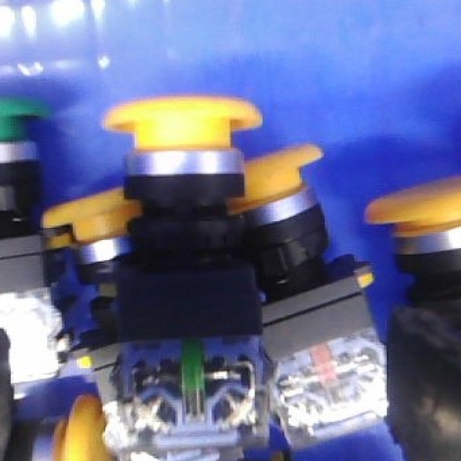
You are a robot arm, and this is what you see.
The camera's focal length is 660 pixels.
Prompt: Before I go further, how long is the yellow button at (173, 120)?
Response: 1.4 inches

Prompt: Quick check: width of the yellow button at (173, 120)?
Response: 0.5 inches

